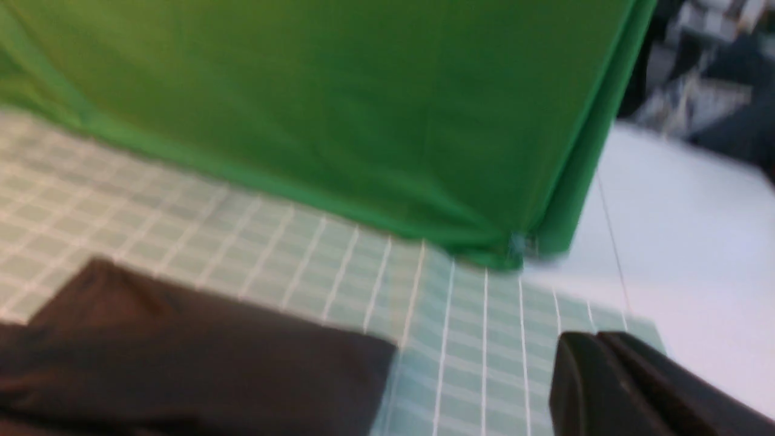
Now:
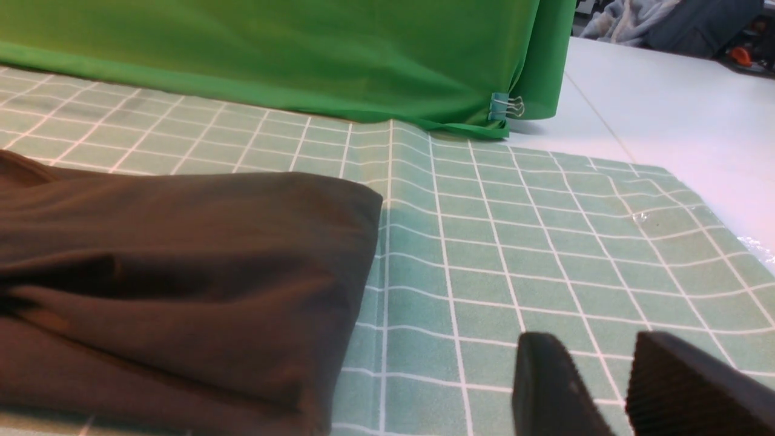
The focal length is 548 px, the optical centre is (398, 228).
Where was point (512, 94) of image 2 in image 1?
[530, 233]
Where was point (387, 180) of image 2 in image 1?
[407, 315]
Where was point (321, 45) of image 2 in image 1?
[377, 176]
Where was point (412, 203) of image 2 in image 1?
[423, 342]
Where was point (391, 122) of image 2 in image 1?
[424, 245]
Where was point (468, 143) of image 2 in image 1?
[485, 273]
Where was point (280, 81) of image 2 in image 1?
[339, 196]
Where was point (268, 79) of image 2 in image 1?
[330, 194]
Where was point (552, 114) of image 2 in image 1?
[567, 247]
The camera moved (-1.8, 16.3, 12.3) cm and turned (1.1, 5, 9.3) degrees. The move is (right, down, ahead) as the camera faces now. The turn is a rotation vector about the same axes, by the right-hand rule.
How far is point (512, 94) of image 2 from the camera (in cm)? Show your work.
In image 1: (530, 233)
Lens distortion: small
With the camera's turn undone = (530, 233) rotated by (-1.1, -5, -9.3) degrees = (480, 226)
Shift in y = 226 - 94 = 132 px
Pixels from centre = 226 - 228 = -2 px
Depth = (focal length * move down - pixels from centre * move ahead) / shift = (548 * 16.3 - (-2) * 12.3) / 132 = (8932.4 - (-24.6)) / 132 = 8957 / 132 = 67.9 cm
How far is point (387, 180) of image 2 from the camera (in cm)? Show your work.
In image 1: (407, 315)
Lens distortion: small
With the camera's turn undone = (407, 315) rotated by (-1.1, -5, -9.3) degrees = (374, 327)
Shift in y = 327 - 180 = 147 px
Pixels from centre = 327 - 228 = 99 px
Depth = (focal length * move down - pixels from centre * move ahead) / shift = (548 * 16.3 - 99 * 12.3) / 147 = (8932.4 - 1217.7) / 147 = 7714.7 / 147 = 52.5 cm
